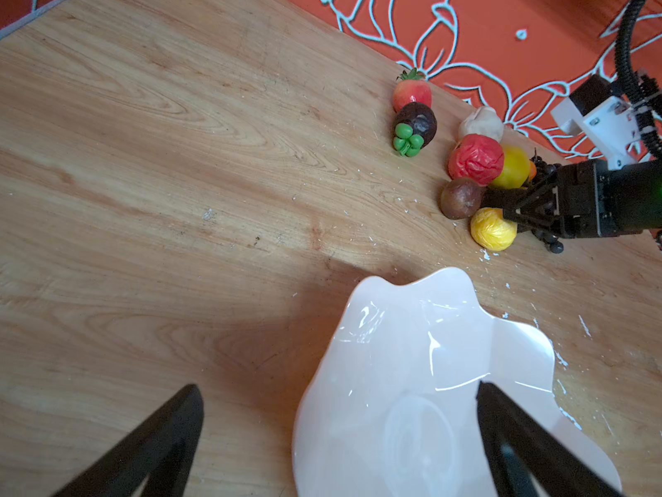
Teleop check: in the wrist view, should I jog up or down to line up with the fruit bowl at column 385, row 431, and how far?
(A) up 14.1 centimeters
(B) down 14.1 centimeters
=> (B)
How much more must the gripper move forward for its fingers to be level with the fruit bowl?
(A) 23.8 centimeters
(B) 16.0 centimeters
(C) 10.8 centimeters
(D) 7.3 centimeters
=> (D)
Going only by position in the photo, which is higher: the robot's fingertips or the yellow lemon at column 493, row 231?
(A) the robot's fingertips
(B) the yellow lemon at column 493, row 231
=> (B)
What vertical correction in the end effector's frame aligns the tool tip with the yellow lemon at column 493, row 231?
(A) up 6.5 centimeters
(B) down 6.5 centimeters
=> (B)
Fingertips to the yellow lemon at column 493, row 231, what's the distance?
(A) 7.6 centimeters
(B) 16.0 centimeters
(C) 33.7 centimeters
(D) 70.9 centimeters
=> (C)
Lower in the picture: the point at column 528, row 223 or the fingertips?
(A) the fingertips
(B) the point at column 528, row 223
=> (A)
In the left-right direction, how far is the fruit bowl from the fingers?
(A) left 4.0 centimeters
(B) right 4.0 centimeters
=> (B)
